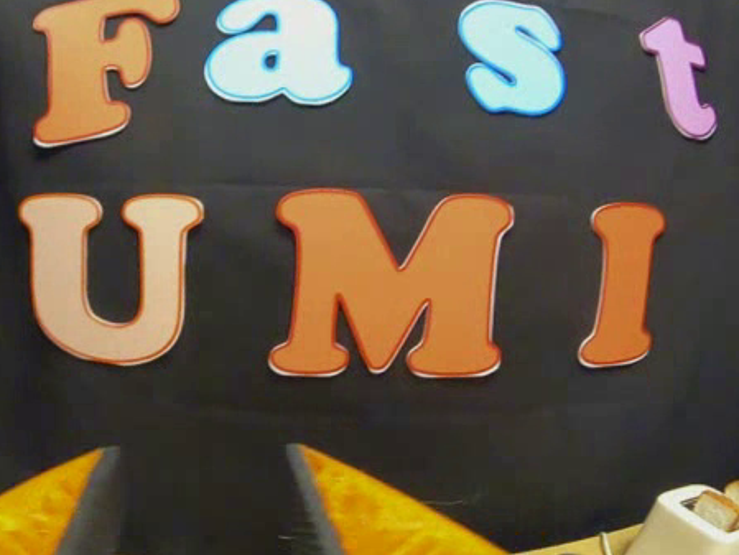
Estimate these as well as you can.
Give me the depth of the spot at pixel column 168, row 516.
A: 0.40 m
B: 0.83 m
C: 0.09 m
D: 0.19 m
B
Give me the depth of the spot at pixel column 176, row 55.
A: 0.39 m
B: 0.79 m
B
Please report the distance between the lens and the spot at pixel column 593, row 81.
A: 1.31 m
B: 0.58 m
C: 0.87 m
C
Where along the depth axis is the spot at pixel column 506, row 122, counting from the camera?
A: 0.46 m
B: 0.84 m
B
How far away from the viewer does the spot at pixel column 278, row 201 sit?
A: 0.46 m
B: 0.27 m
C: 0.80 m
C
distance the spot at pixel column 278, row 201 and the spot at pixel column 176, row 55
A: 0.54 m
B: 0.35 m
B
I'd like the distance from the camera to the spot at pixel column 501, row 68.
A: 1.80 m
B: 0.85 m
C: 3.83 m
B
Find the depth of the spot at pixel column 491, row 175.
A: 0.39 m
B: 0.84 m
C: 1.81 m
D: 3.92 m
B
